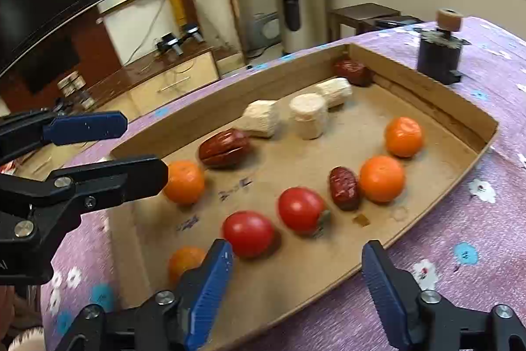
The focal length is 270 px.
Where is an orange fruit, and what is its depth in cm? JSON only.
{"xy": [381, 175], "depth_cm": 17.6}
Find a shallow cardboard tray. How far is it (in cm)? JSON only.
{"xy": [267, 289], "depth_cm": 15.8}
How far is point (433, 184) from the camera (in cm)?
19.5
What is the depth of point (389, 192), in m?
0.175
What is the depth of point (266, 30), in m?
1.974
